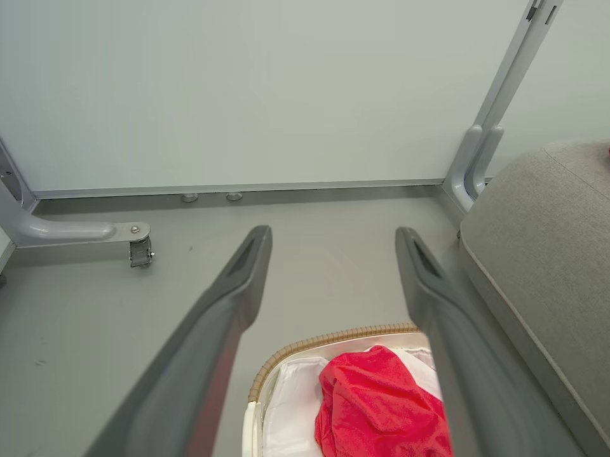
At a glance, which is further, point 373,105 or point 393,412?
point 373,105

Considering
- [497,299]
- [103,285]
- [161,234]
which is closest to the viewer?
[497,299]

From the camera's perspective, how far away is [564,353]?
1.301 ft

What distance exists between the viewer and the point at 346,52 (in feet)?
1.91

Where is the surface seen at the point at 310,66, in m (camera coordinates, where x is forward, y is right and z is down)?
(0.589, 0.012, -0.307)

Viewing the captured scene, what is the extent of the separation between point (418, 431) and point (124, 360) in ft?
1.53

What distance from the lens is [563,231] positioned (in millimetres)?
403

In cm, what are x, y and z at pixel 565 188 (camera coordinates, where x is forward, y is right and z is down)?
(41.5, 38.2, -6.0)

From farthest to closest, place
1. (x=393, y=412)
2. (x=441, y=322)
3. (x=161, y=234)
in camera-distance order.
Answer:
1. (x=161, y=234)
2. (x=393, y=412)
3. (x=441, y=322)

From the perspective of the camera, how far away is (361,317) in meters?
0.60

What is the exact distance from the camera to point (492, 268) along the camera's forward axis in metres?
0.53

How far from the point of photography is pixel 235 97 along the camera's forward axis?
1.985 feet

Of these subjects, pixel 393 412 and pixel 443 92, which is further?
pixel 443 92

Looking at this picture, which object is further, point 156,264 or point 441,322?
point 156,264

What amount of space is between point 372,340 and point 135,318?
0.43 meters

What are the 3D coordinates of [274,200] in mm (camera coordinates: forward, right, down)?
(847, -78, -75)

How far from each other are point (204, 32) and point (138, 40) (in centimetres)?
10.8

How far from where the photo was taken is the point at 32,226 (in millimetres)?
556

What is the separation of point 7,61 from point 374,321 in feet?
2.55

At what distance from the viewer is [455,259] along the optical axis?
73.2 centimetres

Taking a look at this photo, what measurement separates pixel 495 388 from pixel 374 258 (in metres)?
0.68

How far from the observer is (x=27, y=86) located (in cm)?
53.2

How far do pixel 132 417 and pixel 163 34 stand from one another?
61.6 cm
